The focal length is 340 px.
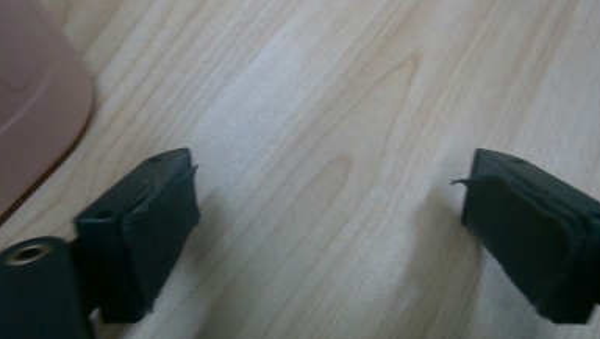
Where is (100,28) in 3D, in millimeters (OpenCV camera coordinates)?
(-76, -54, 130)

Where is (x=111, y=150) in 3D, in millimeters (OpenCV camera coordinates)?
(-61, -6, 109)

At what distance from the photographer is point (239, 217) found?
100 mm

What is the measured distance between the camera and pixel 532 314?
0.089 m

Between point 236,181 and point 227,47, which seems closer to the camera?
point 236,181

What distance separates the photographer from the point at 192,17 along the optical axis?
131 mm

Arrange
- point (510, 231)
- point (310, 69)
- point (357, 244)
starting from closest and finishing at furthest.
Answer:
point (510, 231)
point (357, 244)
point (310, 69)

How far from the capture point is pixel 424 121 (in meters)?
0.113

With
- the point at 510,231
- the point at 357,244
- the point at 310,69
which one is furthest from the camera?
the point at 310,69

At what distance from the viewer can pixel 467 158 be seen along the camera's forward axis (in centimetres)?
10.7

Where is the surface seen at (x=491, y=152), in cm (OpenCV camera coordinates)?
(4.8, -0.4, 8.4)

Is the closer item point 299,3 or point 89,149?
point 89,149

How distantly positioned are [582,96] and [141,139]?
0.496 ft

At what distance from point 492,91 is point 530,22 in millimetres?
39

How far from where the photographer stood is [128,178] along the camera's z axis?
7.5 cm

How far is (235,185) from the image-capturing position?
0.104 meters

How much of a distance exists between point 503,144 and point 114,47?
141 millimetres

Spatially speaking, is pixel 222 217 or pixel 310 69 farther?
pixel 310 69

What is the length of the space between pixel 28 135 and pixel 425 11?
14.0 cm

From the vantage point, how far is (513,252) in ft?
0.232

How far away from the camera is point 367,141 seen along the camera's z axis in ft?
0.360

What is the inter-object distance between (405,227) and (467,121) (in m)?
0.044
